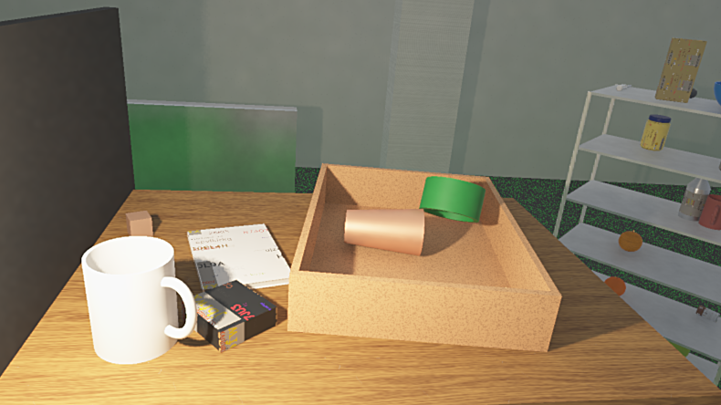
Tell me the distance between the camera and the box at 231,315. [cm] 57.7 cm from the camera.
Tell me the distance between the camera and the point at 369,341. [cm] 59.8 cm from the camera.
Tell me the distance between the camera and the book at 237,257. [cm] 73.5 cm from the camera.
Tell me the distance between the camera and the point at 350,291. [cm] 58.2 cm from the camera.
